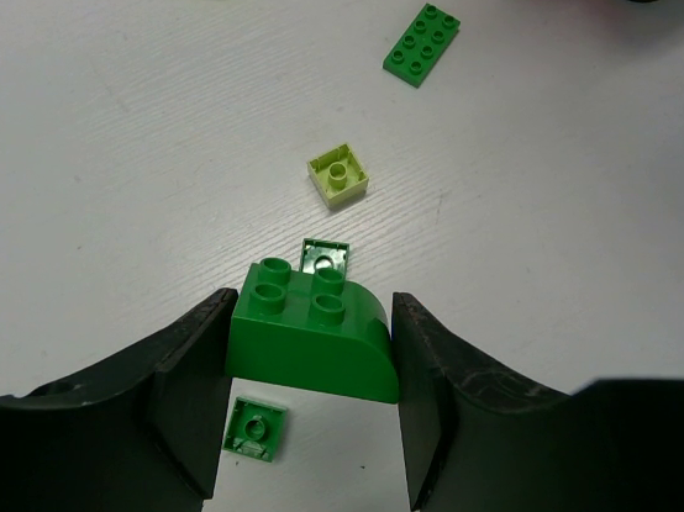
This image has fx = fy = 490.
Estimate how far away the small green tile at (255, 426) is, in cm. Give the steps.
Real size ~ 3.1 cm
Edge pixels: (248, 455), (261, 404)
Apparent size = sqrt((261 - 248)**2 + (455 - 404)**2) = 53 px
Distance = focal length * real size / apparent size = 490 * 3.1 / 53 = 28.7 cm
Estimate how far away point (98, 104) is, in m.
0.366
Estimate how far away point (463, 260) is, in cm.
34.1
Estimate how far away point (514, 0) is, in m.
0.389
